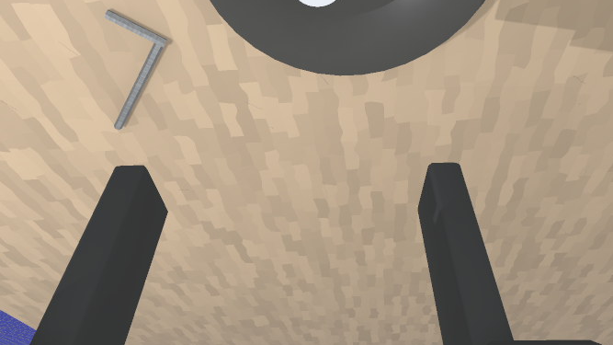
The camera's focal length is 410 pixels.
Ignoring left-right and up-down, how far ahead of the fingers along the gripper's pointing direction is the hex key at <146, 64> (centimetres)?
About 13.1 cm along the axis.

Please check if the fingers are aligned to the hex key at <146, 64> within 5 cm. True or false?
false

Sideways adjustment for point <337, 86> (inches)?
Approximately 0.6 in right.

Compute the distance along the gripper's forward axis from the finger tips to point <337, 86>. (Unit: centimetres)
13.6 cm more.

